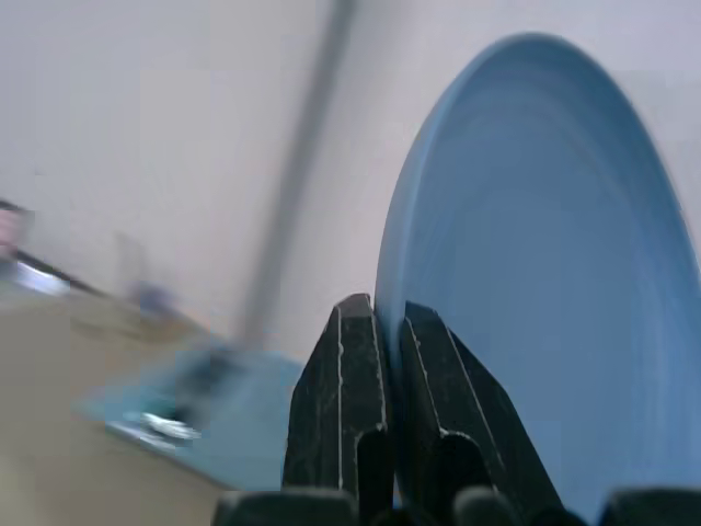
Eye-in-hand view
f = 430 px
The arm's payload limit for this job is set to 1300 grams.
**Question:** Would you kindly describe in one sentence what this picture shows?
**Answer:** A gripper with two black fingers holds a smooth blue plate by its edge, with a pale wall and a blurry beige surface with some items on it in the background.

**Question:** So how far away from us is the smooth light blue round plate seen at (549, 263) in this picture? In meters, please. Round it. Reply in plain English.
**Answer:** The distance from the camera to the smooth light blue round plate seen at (549, 263) is 0.15 m.

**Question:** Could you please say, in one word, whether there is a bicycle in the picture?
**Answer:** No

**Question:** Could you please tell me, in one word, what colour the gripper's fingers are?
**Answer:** Black

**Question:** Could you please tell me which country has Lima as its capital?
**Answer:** Peru

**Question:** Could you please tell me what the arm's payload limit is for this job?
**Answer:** The payload limit is 1300 grams.

